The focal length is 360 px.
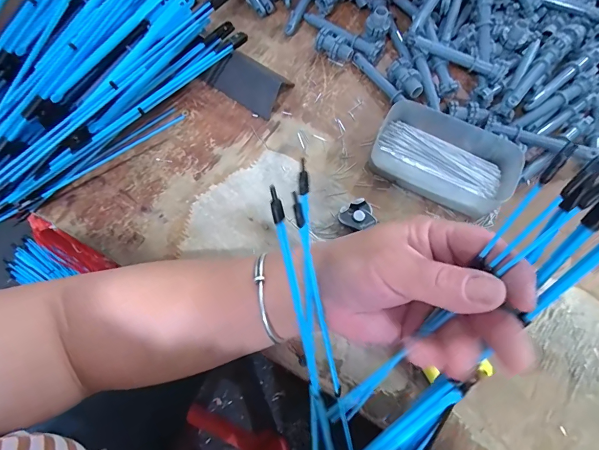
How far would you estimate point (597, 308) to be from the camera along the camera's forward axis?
0.30 m

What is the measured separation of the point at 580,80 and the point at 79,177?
469mm

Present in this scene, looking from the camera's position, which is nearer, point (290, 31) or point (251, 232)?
point (251, 232)

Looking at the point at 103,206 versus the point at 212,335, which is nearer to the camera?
the point at 212,335

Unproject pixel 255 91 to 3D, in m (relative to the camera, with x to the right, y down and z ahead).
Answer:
(-0.042, -0.128, 0.349)

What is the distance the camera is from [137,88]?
0.32 m

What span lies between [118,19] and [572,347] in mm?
453

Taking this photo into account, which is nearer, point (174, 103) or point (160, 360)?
point (160, 360)

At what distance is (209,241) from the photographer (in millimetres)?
309

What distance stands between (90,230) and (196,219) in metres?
0.09

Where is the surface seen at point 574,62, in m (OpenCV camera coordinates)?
(0.267, -0.157, 0.353)

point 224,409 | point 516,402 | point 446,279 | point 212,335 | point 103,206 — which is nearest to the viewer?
point 446,279

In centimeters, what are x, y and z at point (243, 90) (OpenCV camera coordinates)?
(-5.5, -13.2, 35.6)

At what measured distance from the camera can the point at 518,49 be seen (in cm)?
36.6

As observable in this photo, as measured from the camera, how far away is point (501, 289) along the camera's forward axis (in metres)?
0.16

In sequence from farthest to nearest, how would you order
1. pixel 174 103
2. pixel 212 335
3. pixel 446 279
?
pixel 174 103 → pixel 212 335 → pixel 446 279

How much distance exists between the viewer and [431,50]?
1.146ft

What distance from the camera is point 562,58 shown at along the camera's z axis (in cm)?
36.0

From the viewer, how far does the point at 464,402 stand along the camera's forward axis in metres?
0.27

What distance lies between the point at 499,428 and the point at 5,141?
1.428 feet

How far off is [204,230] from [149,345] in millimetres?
106

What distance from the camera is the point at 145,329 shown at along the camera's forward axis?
0.777 feet

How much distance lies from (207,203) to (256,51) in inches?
6.99
